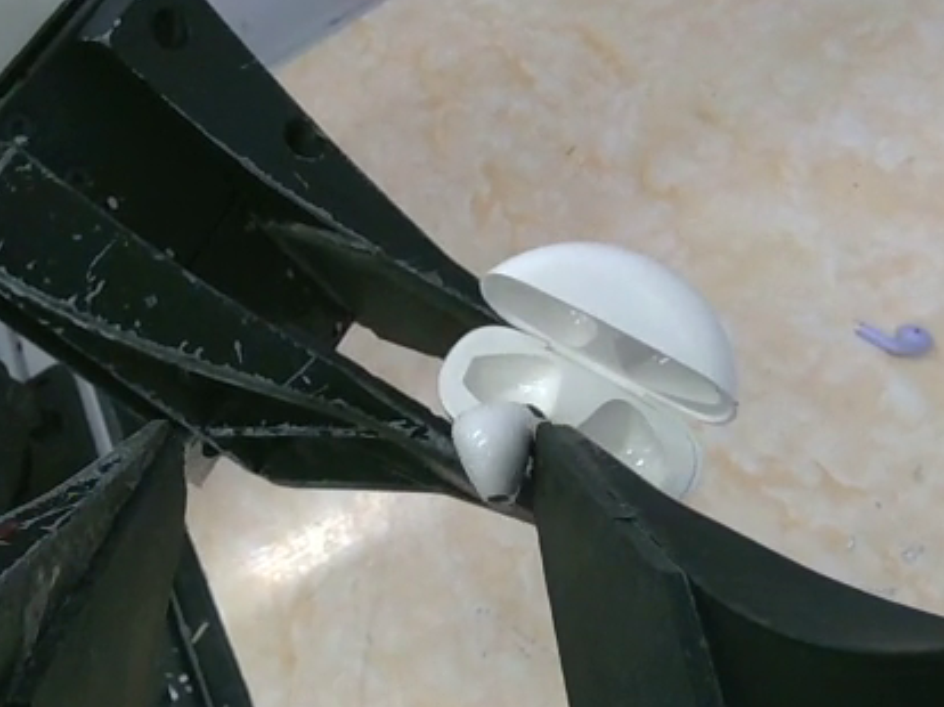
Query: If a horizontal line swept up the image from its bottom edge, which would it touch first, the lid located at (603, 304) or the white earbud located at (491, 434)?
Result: The white earbud.
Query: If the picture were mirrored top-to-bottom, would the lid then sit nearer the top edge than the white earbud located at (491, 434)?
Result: No.
